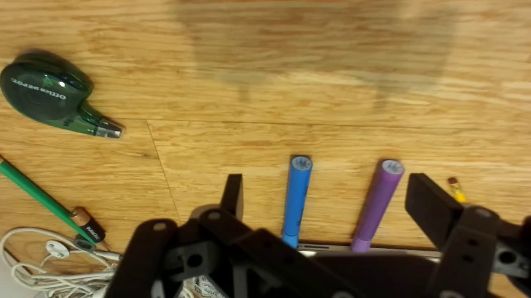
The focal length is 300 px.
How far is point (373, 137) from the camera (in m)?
0.233
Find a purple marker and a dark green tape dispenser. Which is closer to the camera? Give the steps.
Purple marker: pixel (378, 205), depth ≈ 25.9 cm
Dark green tape dispenser: pixel (44, 91), depth ≈ 21.1 cm
Comparison: 21.1 < 25.9
Closer to the camera: dark green tape dispenser
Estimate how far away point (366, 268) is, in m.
0.090
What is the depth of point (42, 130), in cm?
26.3
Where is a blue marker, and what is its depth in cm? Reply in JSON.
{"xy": [297, 198], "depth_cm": 26.1}
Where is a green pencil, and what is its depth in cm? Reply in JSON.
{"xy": [37, 194], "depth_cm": 31.3}
